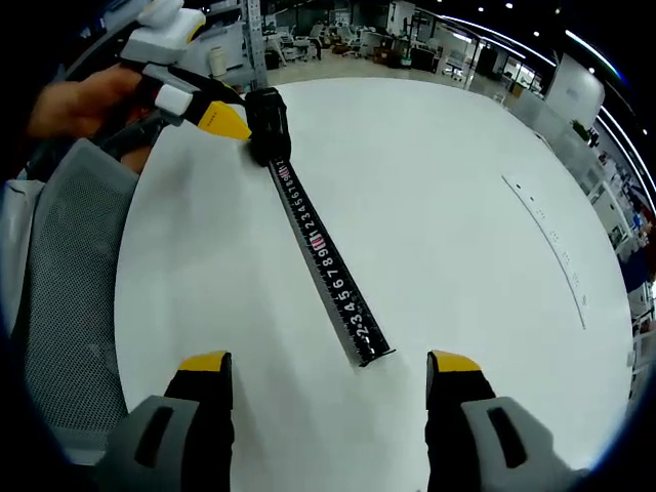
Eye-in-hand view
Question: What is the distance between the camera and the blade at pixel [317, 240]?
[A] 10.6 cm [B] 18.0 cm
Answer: [B] 18.0 cm

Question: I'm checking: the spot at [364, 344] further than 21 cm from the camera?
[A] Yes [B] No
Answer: [B] No

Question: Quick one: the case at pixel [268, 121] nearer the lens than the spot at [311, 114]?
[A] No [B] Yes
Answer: [B] Yes

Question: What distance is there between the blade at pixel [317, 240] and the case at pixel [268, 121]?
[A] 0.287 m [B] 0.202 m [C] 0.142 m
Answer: [C] 0.142 m

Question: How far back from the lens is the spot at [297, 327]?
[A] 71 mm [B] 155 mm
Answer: [B] 155 mm

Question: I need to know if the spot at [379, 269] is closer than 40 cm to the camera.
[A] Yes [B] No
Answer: [A] Yes

